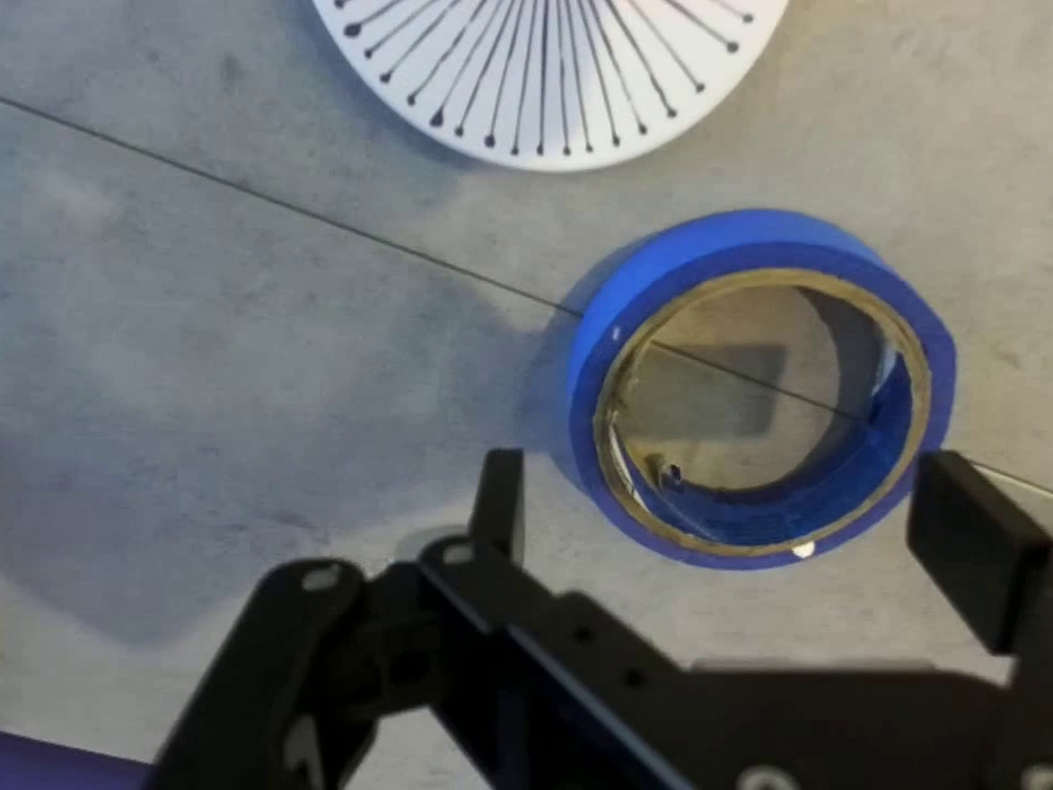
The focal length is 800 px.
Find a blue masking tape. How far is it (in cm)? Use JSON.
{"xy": [758, 528], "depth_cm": 22.9}
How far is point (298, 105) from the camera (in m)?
0.185
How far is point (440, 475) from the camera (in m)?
0.239
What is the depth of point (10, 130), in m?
0.187
